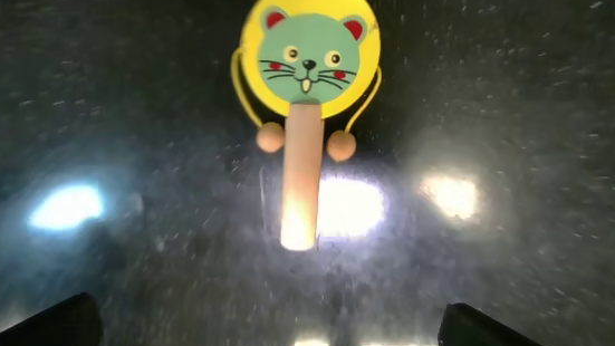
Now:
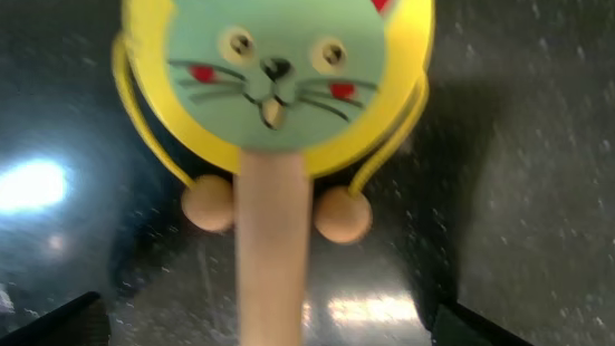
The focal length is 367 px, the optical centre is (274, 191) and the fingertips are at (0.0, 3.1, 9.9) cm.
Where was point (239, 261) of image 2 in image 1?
[284, 168]
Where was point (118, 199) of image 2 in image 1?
[219, 138]
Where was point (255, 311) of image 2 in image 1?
[291, 195]
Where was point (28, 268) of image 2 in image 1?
[157, 183]
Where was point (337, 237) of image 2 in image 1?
[338, 156]
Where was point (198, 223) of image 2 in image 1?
[263, 148]
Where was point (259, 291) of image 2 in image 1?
[294, 182]
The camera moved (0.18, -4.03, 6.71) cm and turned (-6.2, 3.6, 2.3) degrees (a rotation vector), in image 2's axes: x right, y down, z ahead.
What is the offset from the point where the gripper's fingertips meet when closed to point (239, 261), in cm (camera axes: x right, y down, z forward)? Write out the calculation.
In image 1: (284, 168)
Lens distortion: small
Without the rotation = (284, 168) rotated by (6.2, -3.6, -2.3) degrees = (259, 128)
Shift in y = 128 - 261 = -133 px
Pixels from centre = 128 - 191 = -63 px
Depth = (focal length * move down - pixels from centre * move ahead) / shift = (367 * (-4.03) - (-63) * 6.71) / (-133) = (-1479.01 - (-422.73)) / (-133) = -1056.28 / (-133) = 7.9 cm
Right of the camera = (x - centre x) * depth / focal length = (239 - 274) * 7.9 / 367 = -0.8 cm
Down from the camera = (y - centre y) * depth / focal length = (261 - 191) * 7.9 / 367 = 1.5 cm
Offset = (right, down, depth) - fingertips = (-0.8, 1.5, 7.9) - (0.0, 3.1, 9.9) = (-0.8, -1.6, -2.0) cm
Between the fingers? no
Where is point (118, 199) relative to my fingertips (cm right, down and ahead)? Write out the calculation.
In image 1: (219, 138)
Lens distortion: small
Without the rotation = (219, 138) rotated by (6.2, -3.6, -2.3) degrees = (191, 99)
Shift in y = 99 - 199 = -100 px
Pixels from centre = 99 - 191 = -92 px
Depth = (focal length * move down - pixels from centre * move ahead) / shift = (367 * (-4.03) - (-92) * 6.71) / (-100) = (-1479.01 - (-617.32)) / (-100) = -861.69 / (-100) = 8.6 cm
Right of the camera = (x - centre x) * depth / focal length = (118 - 274) * 8.6 / 367 = -3.7 cm
Down from the camera = (y - centre y) * depth / focal length = (199 - 191) * 8.6 / 367 = 0.2 cm
Offset = (right, down, depth) - fingertips = (-3.7, 0.2, 8.6) - (0.0, 3.1, 9.9) = (-3.7, -2.9, -1.3) cm
Between the fingers? no
